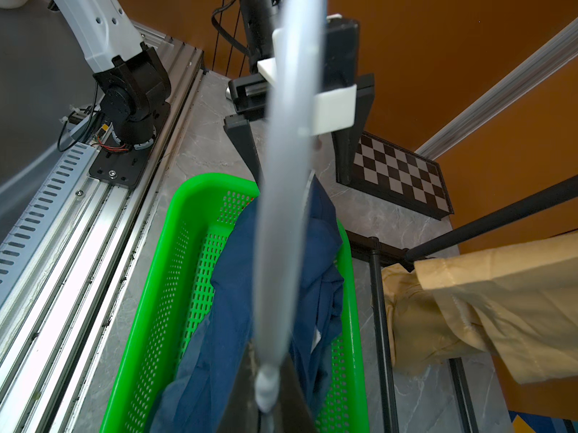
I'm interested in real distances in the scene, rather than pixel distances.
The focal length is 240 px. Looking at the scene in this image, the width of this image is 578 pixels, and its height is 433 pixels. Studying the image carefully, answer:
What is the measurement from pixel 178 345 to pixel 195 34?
0.625m

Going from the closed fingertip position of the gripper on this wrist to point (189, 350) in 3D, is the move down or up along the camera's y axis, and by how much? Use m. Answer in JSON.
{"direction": "down", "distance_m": 0.112}

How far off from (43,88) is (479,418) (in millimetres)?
937

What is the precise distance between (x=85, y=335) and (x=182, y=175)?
0.261 meters

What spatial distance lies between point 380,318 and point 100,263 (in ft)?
1.473

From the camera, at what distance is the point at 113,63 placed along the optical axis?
27.3 centimetres

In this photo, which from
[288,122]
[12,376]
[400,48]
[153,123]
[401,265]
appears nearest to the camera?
[288,122]

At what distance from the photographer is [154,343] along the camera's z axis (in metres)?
0.261

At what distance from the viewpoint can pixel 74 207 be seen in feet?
1.071

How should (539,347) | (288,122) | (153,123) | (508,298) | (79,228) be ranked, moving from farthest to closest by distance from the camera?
(153,123) > (79,228) > (539,347) > (508,298) > (288,122)

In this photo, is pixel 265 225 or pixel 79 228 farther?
pixel 79 228

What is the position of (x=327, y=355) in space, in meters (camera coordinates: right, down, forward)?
(0.047, 0.167, 0.324)

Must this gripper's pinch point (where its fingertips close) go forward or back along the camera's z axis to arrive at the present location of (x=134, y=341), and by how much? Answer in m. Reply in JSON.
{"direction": "forward", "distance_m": 0.122}

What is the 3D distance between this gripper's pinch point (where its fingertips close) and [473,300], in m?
0.141

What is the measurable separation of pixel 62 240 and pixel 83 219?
36 millimetres

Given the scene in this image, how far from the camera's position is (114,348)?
284 mm

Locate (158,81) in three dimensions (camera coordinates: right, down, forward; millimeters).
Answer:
(-189, -183, 329)

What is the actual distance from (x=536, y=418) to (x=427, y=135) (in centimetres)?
63.5

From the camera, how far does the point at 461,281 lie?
0.156 meters

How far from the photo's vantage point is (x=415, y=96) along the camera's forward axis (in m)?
0.674

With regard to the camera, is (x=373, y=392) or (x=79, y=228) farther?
(x=373, y=392)

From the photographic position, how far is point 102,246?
0.326 meters

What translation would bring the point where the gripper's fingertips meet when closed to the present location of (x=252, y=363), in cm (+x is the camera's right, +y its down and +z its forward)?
(-0.3, -0.5, -1.9)

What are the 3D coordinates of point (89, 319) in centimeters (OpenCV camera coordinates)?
(-26.6, 12.9, 30.0)

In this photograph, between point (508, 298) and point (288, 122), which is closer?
point (288, 122)

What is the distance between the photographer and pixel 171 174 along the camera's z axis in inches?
16.41

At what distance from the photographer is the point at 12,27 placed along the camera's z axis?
0.399 meters
